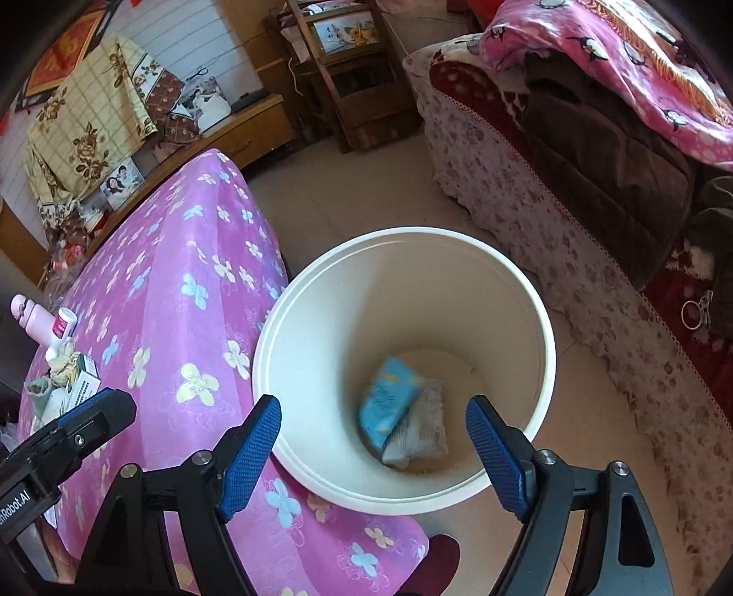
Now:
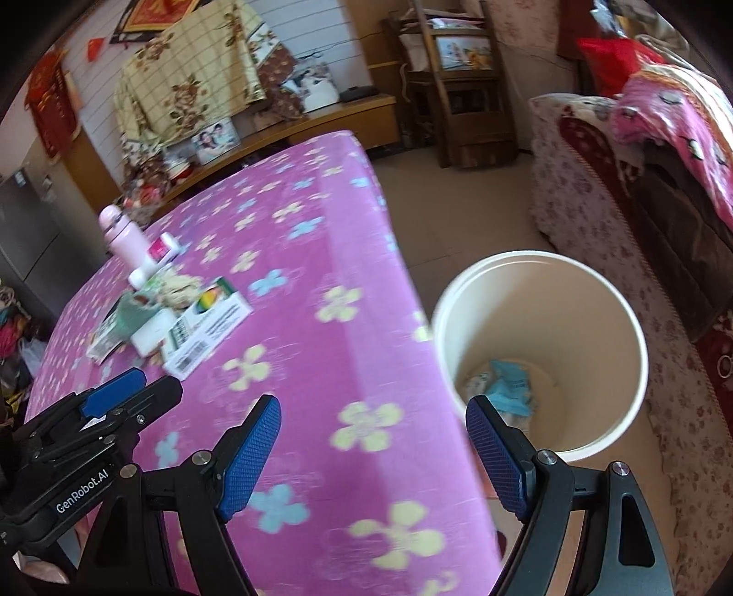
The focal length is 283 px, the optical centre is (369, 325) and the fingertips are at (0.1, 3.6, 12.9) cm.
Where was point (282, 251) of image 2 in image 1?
[121, 314]
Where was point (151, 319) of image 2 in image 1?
[49, 401]
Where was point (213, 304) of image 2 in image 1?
[74, 383]
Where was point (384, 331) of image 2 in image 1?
[158, 395]
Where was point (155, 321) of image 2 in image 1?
[51, 402]
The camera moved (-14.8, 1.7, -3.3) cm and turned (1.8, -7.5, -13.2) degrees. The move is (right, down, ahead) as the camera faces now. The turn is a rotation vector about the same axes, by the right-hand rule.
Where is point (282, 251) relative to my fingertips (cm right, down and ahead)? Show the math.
In image 1: (121, 314)
Lens distortion: too large to triangulate
Depth ≈ 30.8 cm
Right of the camera ≈ -10.0 cm
Down from the camera ≈ -8.5 cm
From the fingertips = (right, down, depth) - fingertips = (-10.0, -8.5, 30.8) - (0.1, 3.6, 12.9) = (-10.1, -12.1, 17.9) cm
Between the fingers? no
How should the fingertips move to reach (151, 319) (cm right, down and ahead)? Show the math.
In image 1: (49, 401)
Lens distortion: too large to triangulate
Depth ≈ 24.1 cm
Right of the camera ≈ -23.7 cm
Down from the camera ≈ -0.7 cm
From the fingertips = (right, down, depth) - fingertips = (-23.7, -0.7, 24.1) - (0.1, 3.6, 12.9) = (-23.8, -4.3, 11.2) cm
Between the fingers? no
